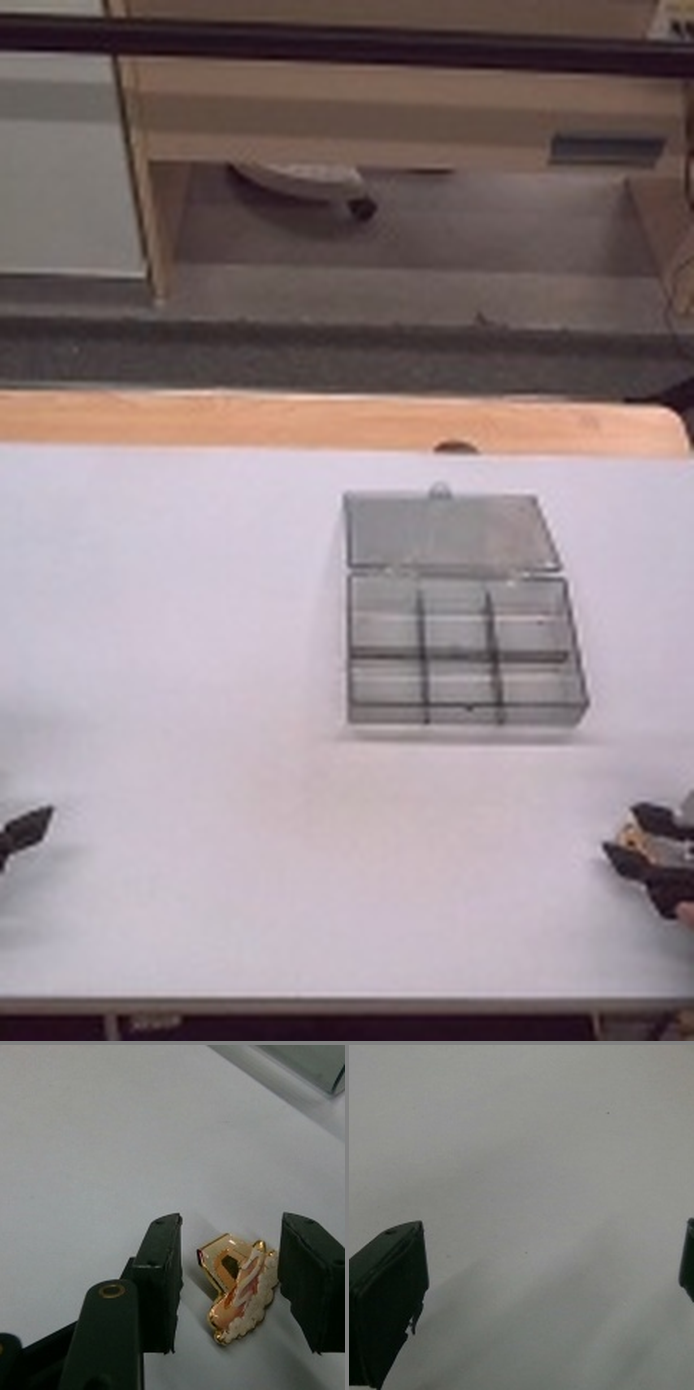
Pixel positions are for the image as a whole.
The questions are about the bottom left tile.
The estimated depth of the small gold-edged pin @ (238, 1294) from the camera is 4.0 inches.
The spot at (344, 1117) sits 5.7 inches from the camera.
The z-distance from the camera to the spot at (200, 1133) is 5.6 inches.
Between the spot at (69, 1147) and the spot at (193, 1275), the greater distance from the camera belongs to the spot at (69, 1147).
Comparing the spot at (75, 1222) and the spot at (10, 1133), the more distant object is the spot at (10, 1133).
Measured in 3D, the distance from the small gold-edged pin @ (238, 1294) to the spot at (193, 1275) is 0.7 inches.
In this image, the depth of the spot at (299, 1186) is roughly 5.0 inches.
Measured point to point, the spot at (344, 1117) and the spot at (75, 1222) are 5.2 inches apart.
